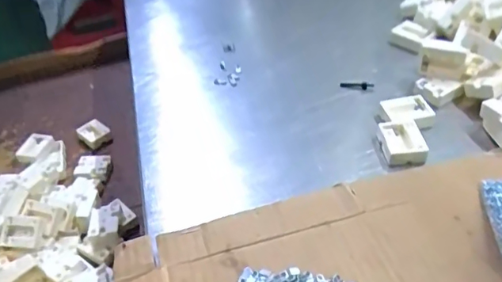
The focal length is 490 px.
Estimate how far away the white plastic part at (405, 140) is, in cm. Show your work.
Endpoints: (381, 147), (428, 148)
Actual size ≈ 3.6 cm
Size in the image = √((428 − 381)² + (148 − 147)²) = 47 px
Depth = focal length × actual size / size in the image = 490 × 3.6 / 47 = 37.5 cm
